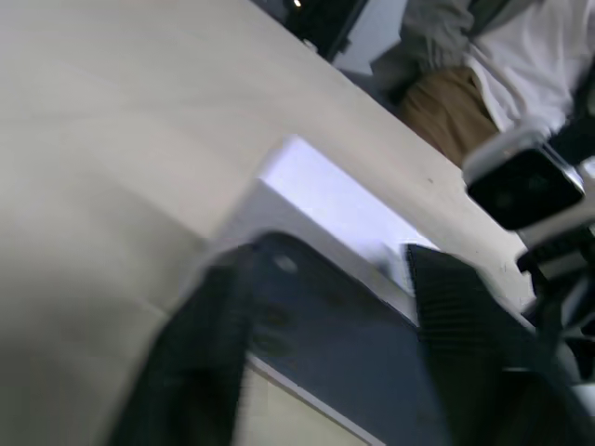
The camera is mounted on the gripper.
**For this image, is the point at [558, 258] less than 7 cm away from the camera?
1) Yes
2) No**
2)

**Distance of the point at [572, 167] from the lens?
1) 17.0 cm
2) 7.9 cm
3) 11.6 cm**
1)

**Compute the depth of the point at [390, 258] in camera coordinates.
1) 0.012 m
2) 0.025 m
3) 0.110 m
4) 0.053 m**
3)

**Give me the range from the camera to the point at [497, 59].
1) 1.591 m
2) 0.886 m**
2)

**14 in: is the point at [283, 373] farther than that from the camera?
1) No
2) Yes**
1)

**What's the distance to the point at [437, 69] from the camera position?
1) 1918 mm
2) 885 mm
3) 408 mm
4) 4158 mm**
2)

